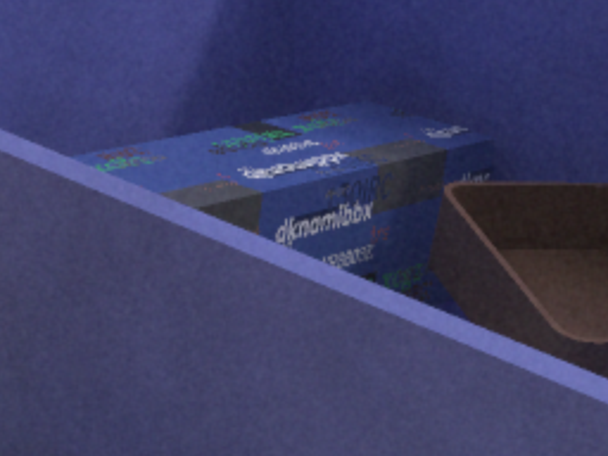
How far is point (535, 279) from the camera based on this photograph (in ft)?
3.20

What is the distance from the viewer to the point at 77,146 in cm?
100.3

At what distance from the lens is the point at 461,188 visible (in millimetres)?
975

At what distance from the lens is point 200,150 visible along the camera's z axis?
3.124 ft

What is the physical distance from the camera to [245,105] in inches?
43.02

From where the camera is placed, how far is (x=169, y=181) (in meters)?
0.90

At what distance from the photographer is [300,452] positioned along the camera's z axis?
0.77 m

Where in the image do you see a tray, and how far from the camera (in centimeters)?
[597,288], 97.9 centimeters

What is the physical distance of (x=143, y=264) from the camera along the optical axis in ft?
2.55
